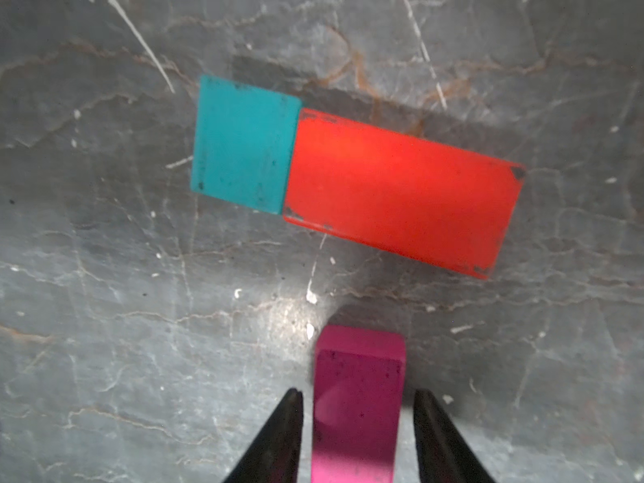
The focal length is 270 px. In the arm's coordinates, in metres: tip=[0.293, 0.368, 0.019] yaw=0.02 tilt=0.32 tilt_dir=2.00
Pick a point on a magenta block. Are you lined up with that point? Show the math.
Magenta block: at (360, 359)
Where the gripper would land: (363, 401)
Offset right in the image ≈ -0.001 m
Offset up in the image ≈ 0.019 m
Image right, in the arm's axes = (cos(yaw), sin(yaw)) = (cos(0.02), sin(0.02)) = (1.000, 0.020)
Image up, in the arm's axes = (-sin(yaw), cos(yaw)) = (-0.020, 1.000)
Move = offset right × image right + offset up × image up = -0.001 × (1.000, 0.020) + 0.019 × (-0.020, 1.000) = (-0.001, 0.019) m
Goal = tip + move = (0.293, 0.368) + (-0.001, 0.019) = (0.292, 0.387) m
Distance to move = √((-0.001)² + 0.019²) = 0.019 m
Lined up (within 0.02 m)? 0.019 < 0.02, so yes
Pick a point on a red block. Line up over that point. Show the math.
Red block: at (401, 190)
Where the gripper would land: (363, 401)
Offset right in the image ≈ 0.010 m
Offset up in the image ≈ 0.067 m
Image right, in the arm's axes = (cos(yaw), sin(yaw)) = (cos(0.02), sin(0.02)) = (1.000, 0.020)
Image up, in the arm's axes = (-sin(yaw), cos(yaw)) = (-0.020, 1.000)
Move = offset right × image right + offset up × image up = 0.010 × (1.000, 0.020) + 0.067 × (-0.020, 1.000) = (0.009, 0.067) m
Goal = tip + move = (0.293, 0.368) + (0.009, 0.067) = (0.302, 0.435) m
Distance to move = √(0.009² + 0.067²) = 0.068 m
Lined up before moving (within 0.02 m)? 0.068 ≥ 0.02, so no
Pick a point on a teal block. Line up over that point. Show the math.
Teal block: at (245, 143)
Where the gripper would land: (363, 401)
Offset right in the image ≈ -0.031 m
Offset up in the image ≈ 0.079 m
Image right, in the arm's axes = (cos(yaw), sin(yaw)) = (cos(0.02), sin(0.02)) = (1.000, 0.020)
Image up, in the arm's axes = (-sin(yaw), cos(yaw)) = (-0.020, 1.000)
Move = offset right × image right + offset up × image up = -0.031 × (1.000, 0.020) + 0.079 × (-0.020, 1.000) = (-0.033, 0.078) m
Goal = tip + move = (0.293, 0.368) + (-0.033, 0.078) = (0.260, 0.446) m
Distance to move = √((-0.033)² + 0.078²) = 0.085 m
Lined up before moving (within 0.02 m)? 0.085 ≥ 0.02, so no
